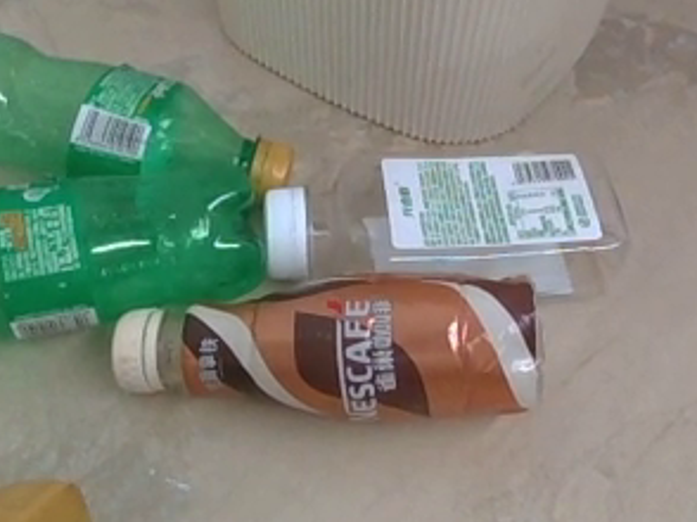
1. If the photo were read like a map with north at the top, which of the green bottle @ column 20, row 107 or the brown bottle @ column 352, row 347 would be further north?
The green bottle.
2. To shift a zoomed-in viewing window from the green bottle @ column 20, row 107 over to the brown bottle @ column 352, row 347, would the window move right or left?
Right.
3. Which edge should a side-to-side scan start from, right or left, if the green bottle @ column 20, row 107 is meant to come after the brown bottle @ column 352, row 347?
Right.
